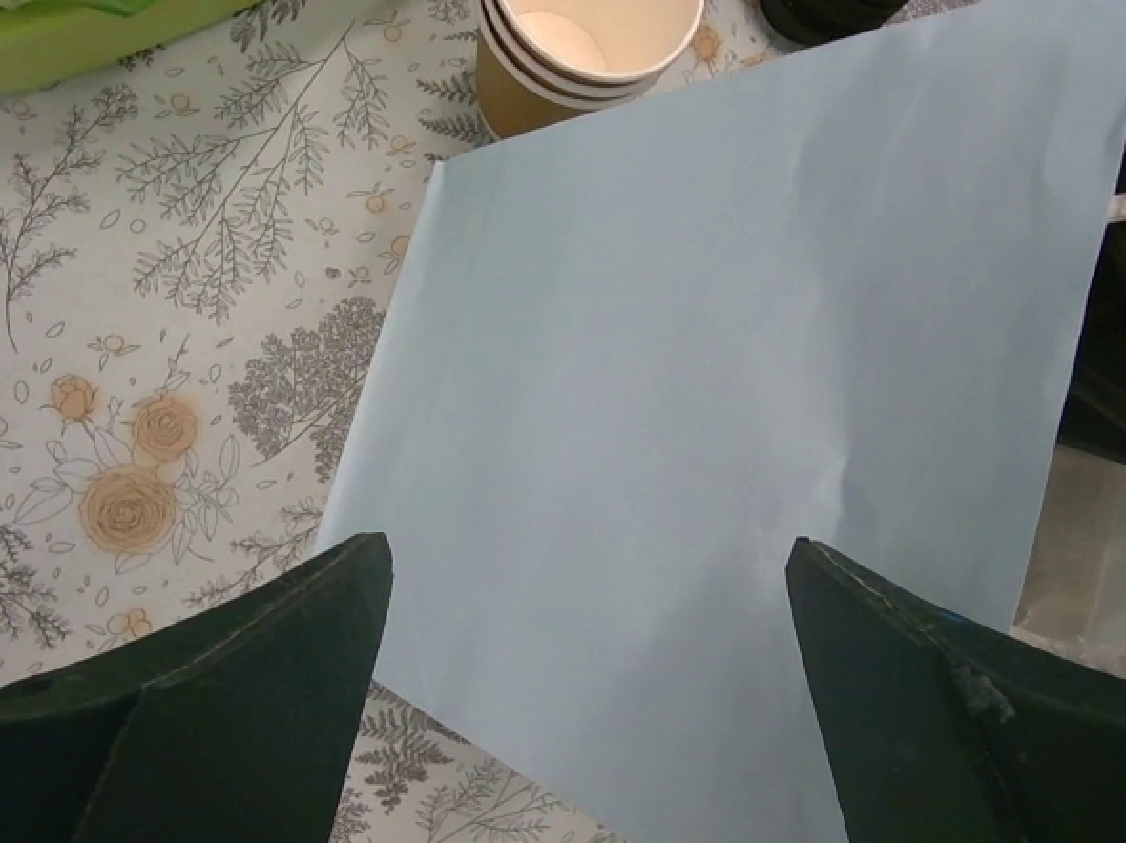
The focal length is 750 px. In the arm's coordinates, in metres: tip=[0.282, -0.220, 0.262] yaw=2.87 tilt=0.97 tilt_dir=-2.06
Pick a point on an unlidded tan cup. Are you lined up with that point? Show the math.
Unlidded tan cup: at (558, 61)
Spot straight below the gripper: (448, 526)
Offset right in the image ≈ 0.023 m
Offset up in the image ≈ 0.177 m
Image right, in the arm's axes = (cos(yaw), sin(yaw)) = (cos(2.87), sin(2.87)) = (-0.963, 0.268)
Image up, in the arm's axes = (-sin(yaw), cos(yaw)) = (-0.268, -0.963)
Move = offset right * image right + offset up * image up = 0.023 * (-0.963, 0.268) + 0.177 * (-0.268, -0.963) = (-0.070, -0.164) m
New position = tip + move = (0.282, -0.220) + (-0.070, -0.164) = (0.212, -0.384) m
Distance to move = sqrt((-0.070)^2 + (-0.164)^2) = 0.178 m
Lined up (within 0.02 m)? 0.178 >= 0.02, so no
